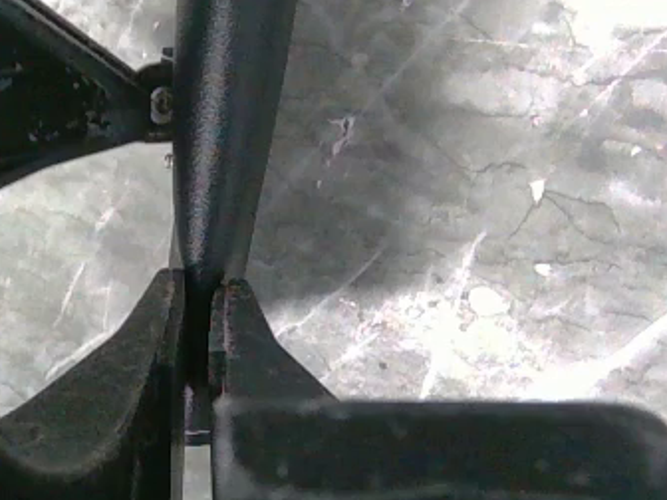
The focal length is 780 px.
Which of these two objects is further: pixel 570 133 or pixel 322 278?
pixel 322 278

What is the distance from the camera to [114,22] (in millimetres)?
224

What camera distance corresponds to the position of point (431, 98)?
183mm

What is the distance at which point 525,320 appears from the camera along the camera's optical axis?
0.183 m

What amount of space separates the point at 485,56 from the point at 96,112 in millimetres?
89

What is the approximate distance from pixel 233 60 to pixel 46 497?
10.2 cm

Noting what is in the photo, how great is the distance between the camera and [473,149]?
0.595 feet

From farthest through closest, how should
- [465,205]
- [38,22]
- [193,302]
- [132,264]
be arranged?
[132,264], [465,205], [38,22], [193,302]

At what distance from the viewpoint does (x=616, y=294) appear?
0.568ft

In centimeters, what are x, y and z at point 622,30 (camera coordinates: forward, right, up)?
(16.2, 5.8, 4.5)

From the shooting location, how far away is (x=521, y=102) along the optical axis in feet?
0.572

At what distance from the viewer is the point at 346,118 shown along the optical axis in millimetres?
195

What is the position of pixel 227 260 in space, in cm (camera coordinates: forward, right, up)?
(14.1, -1.9, -0.2)

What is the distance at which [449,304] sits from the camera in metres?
0.191

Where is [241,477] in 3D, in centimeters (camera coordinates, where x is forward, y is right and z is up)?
(3.3, -0.4, -0.9)

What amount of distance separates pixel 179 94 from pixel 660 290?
0.346 feet

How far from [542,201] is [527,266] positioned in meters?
0.015

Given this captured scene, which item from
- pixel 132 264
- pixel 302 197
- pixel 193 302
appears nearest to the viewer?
pixel 193 302

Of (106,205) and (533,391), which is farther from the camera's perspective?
(106,205)

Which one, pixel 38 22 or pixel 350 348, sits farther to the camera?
pixel 350 348

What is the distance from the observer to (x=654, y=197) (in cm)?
16.6

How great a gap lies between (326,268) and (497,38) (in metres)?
0.071
